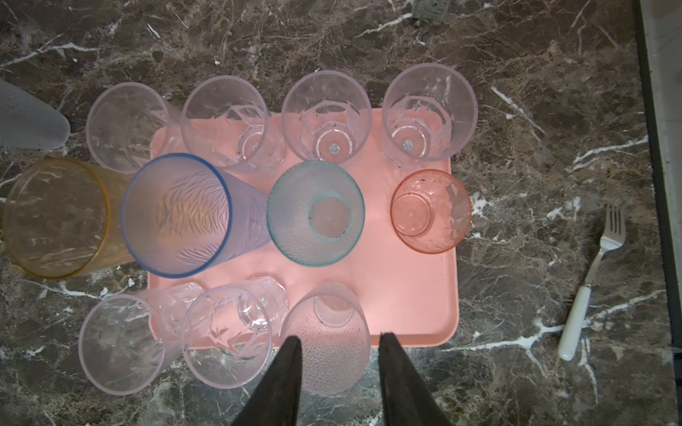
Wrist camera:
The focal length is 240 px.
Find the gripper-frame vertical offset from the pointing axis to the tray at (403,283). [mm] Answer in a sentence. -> Shift 119 millimeters down.
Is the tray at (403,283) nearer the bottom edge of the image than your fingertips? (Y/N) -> N.
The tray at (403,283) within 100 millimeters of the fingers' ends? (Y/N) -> N
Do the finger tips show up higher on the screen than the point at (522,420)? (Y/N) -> Y.
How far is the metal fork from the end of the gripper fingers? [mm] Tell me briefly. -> 360 millimeters from the fingertips.
